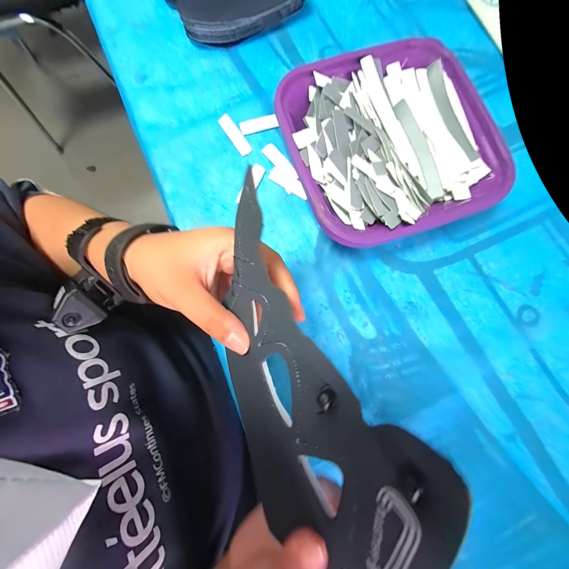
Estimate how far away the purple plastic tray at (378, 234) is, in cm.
25.2
